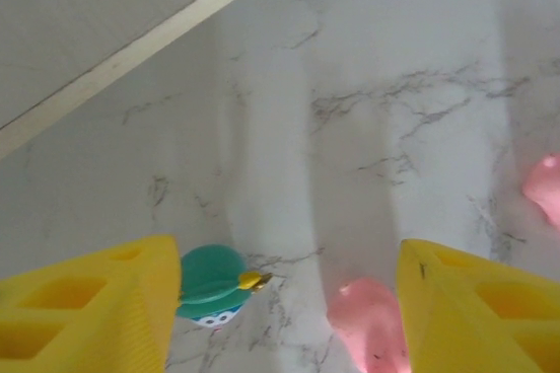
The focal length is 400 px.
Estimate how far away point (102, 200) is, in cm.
17.3
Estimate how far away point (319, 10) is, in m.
0.209
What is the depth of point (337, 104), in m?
0.199
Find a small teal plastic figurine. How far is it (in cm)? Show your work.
Position in the image: (218, 284)
Endpoints: (192, 319), (237, 252)
Apparent size = √((237 - 192)² + (319 - 252)²) = 81 px
Real size ≈ 2.7 cm
Distance from the camera = focal length × real size / apparent size = 400 × 2.7 / 81 = 13.3 cm
